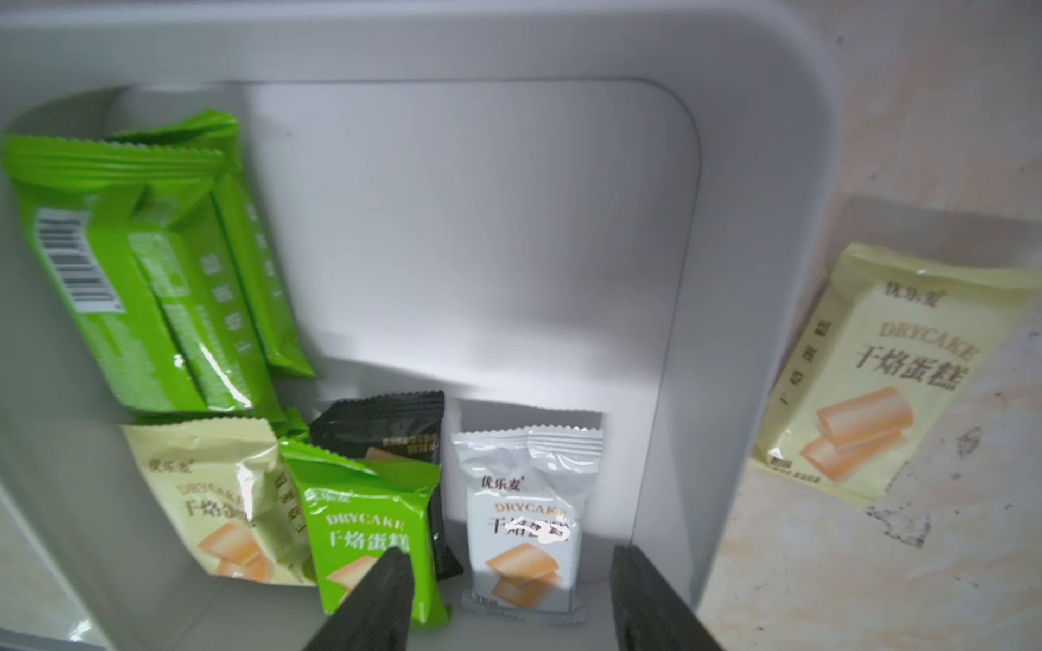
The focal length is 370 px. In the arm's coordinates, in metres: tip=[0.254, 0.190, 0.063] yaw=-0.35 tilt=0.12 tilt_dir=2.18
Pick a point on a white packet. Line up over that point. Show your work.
White packet: at (524, 508)
Spot straight below the gripper: (527, 443)
Error right in the image ≈ 0.000 m
Error up in the image ≈ -0.023 m
Image right, in the arm's axes = (cos(yaw), sin(yaw)) = (cos(-0.35), sin(-0.35)) = (0.939, -0.343)
Image up, in the arm's axes = (-sin(yaw), cos(yaw)) = (0.343, 0.939)
Move = error right × image right + error up × image up = 0.000 × (0.939, -0.343) + (-0.023) × (0.343, 0.939) = (-0.008, -0.022) m
Goal = tip + move = (0.254, 0.190) + (-0.008, -0.022) = (0.246, 0.168) m
Length of the move = √((-0.008)² + (-0.022)²) = 0.023 m
Already lined up (within 0.02 m)? 0.023 ≥ 0.02, so no
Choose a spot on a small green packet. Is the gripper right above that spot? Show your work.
Small green packet: at (366, 508)
Spot straight below the gripper: (527, 443)
Error right in the image ≈ -0.050 m
Error up in the image ≈ -0.009 m
Image right, in the arm's axes = (cos(yaw), sin(yaw)) = (cos(-0.35), sin(-0.35)) = (0.939, -0.343)
Image up, in the arm's axes = (-sin(yaw), cos(yaw)) = (0.343, 0.939)
Move = error right × image right + error up × image up = -0.050 × (0.939, -0.343) + (-0.009) × (0.343, 0.939) = (-0.050, 0.009) m
Goal = tip + move = (0.254, 0.190) + (-0.050, 0.009) = (0.204, 0.199) m
Length of the move = √((-0.050)² + 0.009²) = 0.051 m
Lined up (within 0.02 m)? 0.051 ≥ 0.02, so no
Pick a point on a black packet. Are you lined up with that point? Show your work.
Black packet: at (382, 422)
Spot straight below the gripper: (527, 443)
Error right in the image ≈ -0.052 m
Error up in the image ≈ 0.005 m
Image right, in the arm's axes = (cos(yaw), sin(yaw)) = (cos(-0.35), sin(-0.35)) = (0.939, -0.343)
Image up, in the arm's axes = (-sin(yaw), cos(yaw)) = (0.343, 0.939)
Move = error right × image right + error up × image up = -0.052 × (0.939, -0.343) + 0.005 × (0.343, 0.939) = (-0.047, 0.023) m
Goal = tip + move = (0.254, 0.190) + (-0.047, 0.023) = (0.207, 0.213) m
Length of the move = √((-0.047)² + 0.023²) = 0.052 m
Lined up (within 0.02 m)? 0.052 ≥ 0.02, so no
